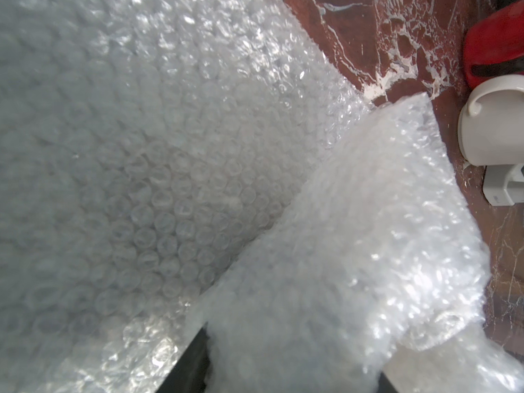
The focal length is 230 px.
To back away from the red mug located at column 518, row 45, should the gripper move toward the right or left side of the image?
Left.
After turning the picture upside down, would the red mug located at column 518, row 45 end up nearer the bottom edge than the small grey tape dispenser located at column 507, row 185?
Yes.
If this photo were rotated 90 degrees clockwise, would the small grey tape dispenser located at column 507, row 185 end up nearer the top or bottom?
Bottom.
